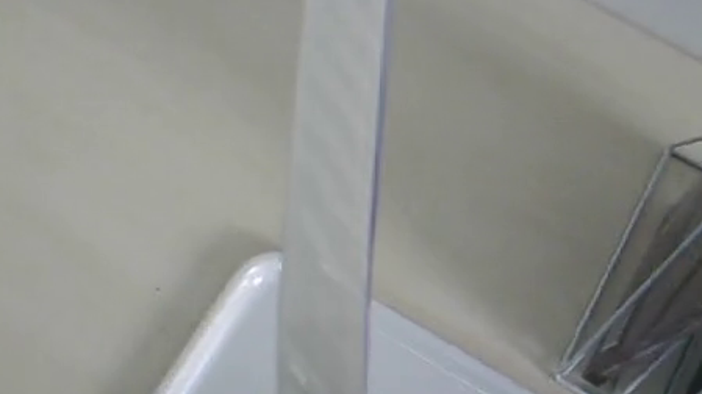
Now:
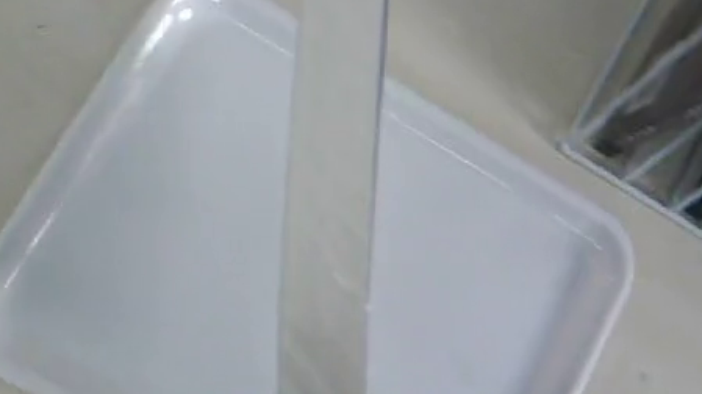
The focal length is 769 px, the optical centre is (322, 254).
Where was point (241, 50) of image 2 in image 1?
hidden
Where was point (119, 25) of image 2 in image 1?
[212, 287]
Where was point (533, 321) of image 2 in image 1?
out of view
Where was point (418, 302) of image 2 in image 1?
out of view
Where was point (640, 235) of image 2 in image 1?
out of view
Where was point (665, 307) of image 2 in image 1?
out of view
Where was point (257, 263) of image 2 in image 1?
out of view
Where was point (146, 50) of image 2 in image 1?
[230, 305]
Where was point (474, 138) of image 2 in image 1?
[482, 370]
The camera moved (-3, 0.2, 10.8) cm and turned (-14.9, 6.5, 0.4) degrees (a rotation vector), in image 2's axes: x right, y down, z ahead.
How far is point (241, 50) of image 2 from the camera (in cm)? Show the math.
In image 1: hidden, so can't triangulate
Depth by eye ≈ 35.7 cm
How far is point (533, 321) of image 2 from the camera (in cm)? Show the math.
In image 1: out of view, so can't triangulate
Depth by eye ≈ 37.2 cm
